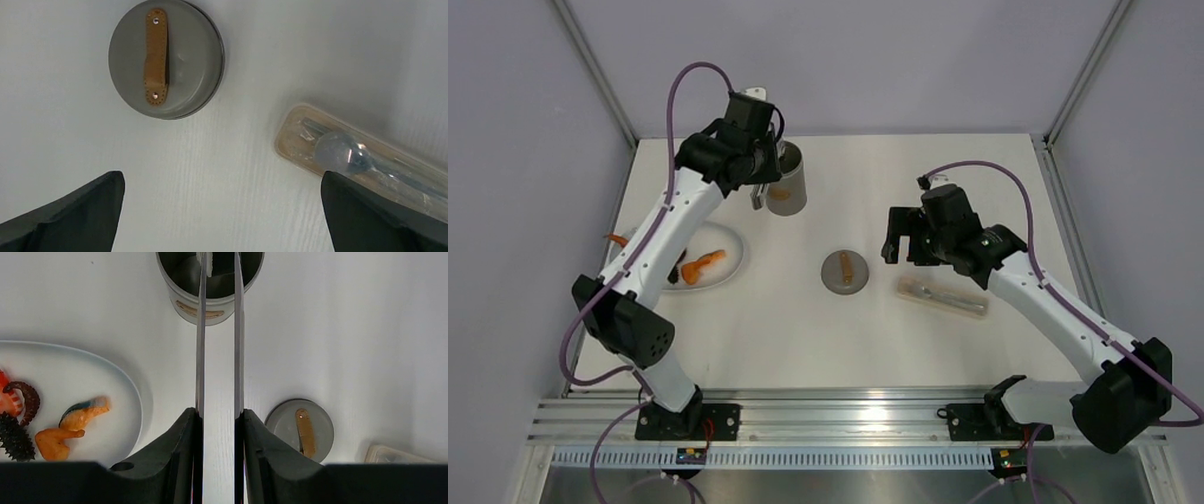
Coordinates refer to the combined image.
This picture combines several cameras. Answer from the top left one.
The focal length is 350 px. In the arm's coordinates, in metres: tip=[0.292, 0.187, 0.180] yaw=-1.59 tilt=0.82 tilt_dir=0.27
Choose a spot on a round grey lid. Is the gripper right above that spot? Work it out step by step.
Round grey lid: pixel (166, 59)
Going straight down, the gripper lands at: (276, 142)
Offset right in the image ≈ -0.092 m
Offset up in the image ≈ 0.069 m
Image right, in the arm's axes = (cos(yaw), sin(yaw)) = (cos(-1.59), sin(-1.59)) = (-0.019, -1.000)
Image up, in the arm's axes = (-sin(yaw), cos(yaw)) = (1.000, -0.019)
Move = offset right * image right + offset up * image up = -0.092 * (-0.019, -1.000) + 0.069 * (1.000, -0.019) = (0.071, 0.091) m
New position = tip + move = (0.292, 0.187) + (0.071, 0.091) = (0.363, 0.278) m
Length of the move = sqrt(0.071^2 + 0.091^2) = 0.115 m
Lined up (within 0.02 m)? 0.115 >= 0.02, so no
